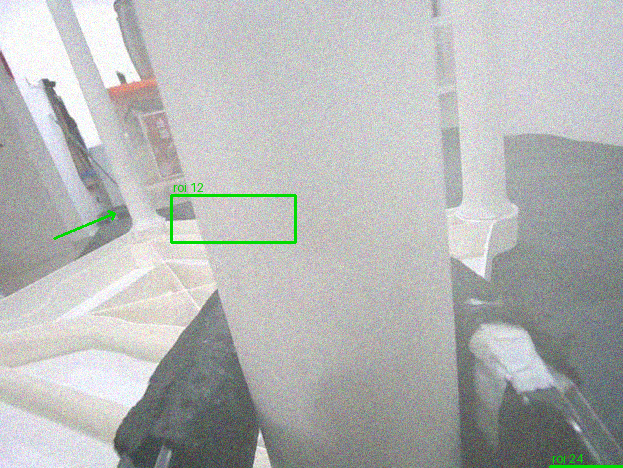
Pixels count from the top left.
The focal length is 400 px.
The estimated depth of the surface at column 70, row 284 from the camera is 43.7 centimetres.
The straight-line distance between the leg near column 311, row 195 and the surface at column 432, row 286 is 2.1 centimetres.
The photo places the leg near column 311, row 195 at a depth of 5.2 centimetres.
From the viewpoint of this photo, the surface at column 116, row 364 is 29.9 centimetres away.
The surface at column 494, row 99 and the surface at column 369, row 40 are 29.4 centimetres apart.
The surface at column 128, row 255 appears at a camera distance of 48.1 centimetres.
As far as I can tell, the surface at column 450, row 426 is 6.1 centimetres from the camera.
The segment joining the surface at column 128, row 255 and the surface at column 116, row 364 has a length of 21.0 centimetres.
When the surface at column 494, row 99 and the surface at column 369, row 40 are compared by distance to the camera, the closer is the surface at column 369, row 40.
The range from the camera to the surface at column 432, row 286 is 5.6 centimetres.
